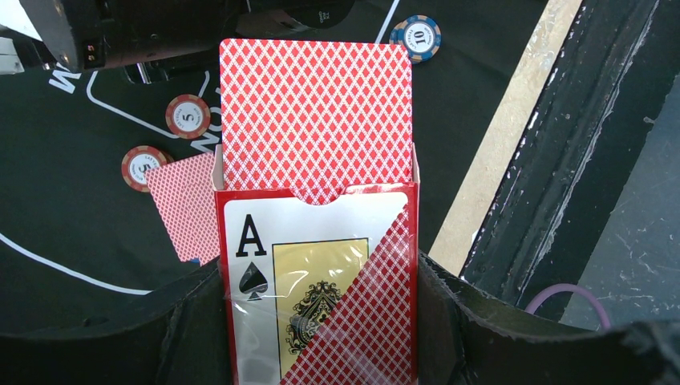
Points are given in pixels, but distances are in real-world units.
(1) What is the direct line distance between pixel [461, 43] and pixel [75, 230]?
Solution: 16 in
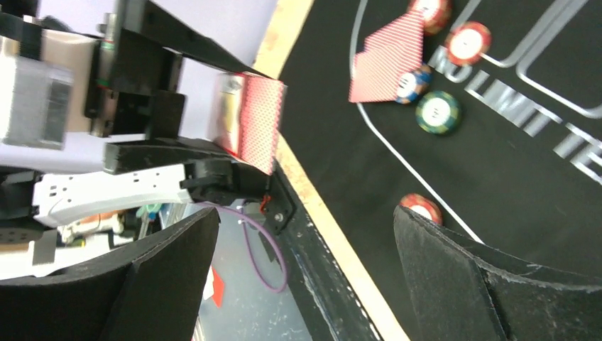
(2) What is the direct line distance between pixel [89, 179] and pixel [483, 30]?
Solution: 20 in
